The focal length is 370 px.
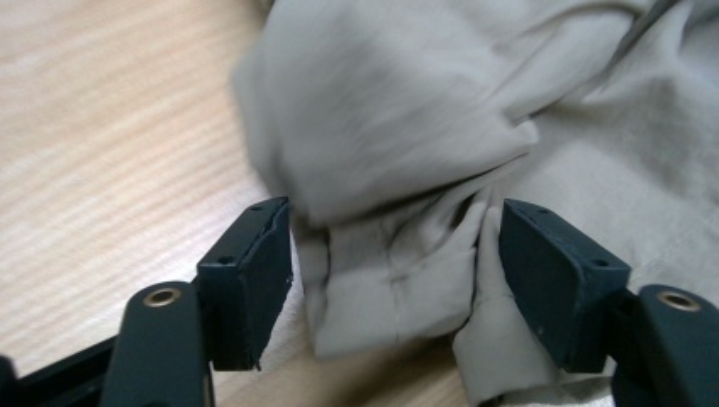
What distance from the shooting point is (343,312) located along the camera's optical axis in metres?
0.10

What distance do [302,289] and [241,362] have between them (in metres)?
0.03

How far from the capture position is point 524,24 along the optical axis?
6.12 inches

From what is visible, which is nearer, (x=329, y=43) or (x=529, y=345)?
(x=529, y=345)

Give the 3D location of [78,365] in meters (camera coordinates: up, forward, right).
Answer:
(-0.026, 0.059, -0.046)

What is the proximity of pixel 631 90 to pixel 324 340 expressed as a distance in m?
0.14

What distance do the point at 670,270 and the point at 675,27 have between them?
4.33 inches

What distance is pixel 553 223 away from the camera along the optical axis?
3.37 inches

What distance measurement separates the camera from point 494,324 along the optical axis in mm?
89

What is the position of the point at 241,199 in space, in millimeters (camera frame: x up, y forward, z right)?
(2, 133, -43)

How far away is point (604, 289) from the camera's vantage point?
0.214 ft

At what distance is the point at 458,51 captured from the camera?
5.93 inches

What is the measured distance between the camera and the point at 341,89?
0.13m

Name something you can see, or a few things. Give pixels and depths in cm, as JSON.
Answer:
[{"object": "shorts", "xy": [390, 289], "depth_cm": 10.0}]

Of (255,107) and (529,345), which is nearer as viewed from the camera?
(529,345)

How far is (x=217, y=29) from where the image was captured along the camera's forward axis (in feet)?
0.58

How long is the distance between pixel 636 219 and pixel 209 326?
0.391 feet

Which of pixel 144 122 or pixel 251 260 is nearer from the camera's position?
pixel 251 260
